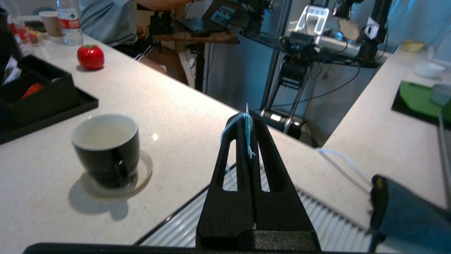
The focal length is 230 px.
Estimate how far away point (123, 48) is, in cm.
137.7
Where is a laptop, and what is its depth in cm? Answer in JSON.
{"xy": [213, 22], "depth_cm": 158.2}
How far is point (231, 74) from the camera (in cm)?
192.6
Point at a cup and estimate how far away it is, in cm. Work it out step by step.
Pixel: (105, 136)
Edge pixels: (103, 115), (108, 188)
Size in the image = √((108 − 103)² + (188 − 115)²) = 73 px
Physical size ≈ 11.6 cm
Distance from the camera = focal length × physical size / size in the image = 230 × 11.6 / 73 = 36.5 cm
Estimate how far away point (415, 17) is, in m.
1.508
